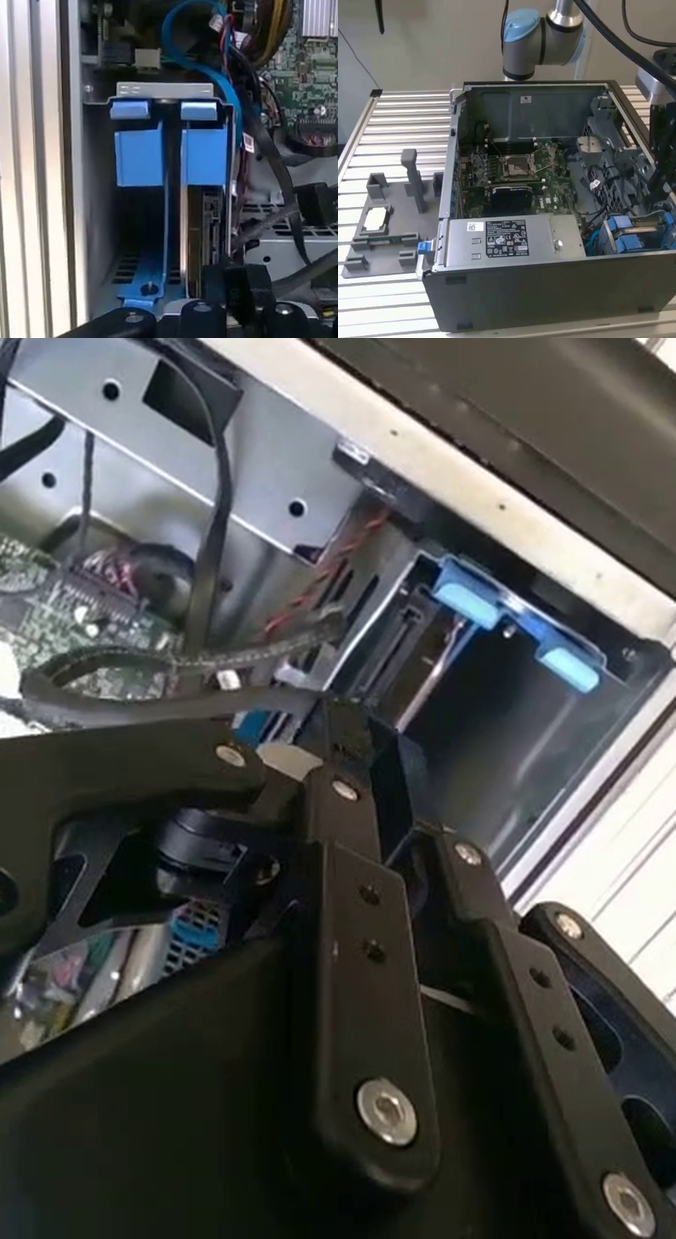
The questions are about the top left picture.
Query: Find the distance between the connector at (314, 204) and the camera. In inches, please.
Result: 5.6 in
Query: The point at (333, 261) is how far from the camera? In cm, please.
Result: 25.5 cm
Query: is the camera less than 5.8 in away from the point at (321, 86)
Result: nope
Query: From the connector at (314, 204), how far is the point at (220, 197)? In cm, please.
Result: 6.5 cm
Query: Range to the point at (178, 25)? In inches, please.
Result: 10.5 in
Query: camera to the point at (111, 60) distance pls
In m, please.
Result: 0.205 m
